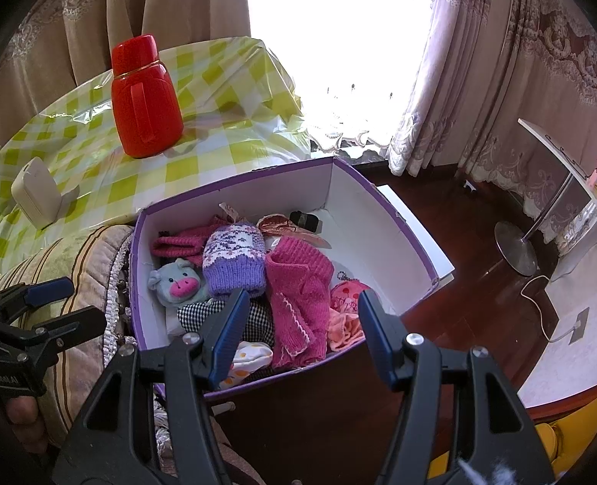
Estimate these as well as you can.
When point [168, 155] and point [317, 134] are compared by camera distance, the farther is point [317, 134].
How much farther point [319, 142] is than point [137, 269] from the camera: 88cm.
Between point [290, 188] and point [387, 209], the more distant from the lens is point [290, 188].
In the real scene, point [319, 142] and point [290, 188] are separated by 86cm, point to point.
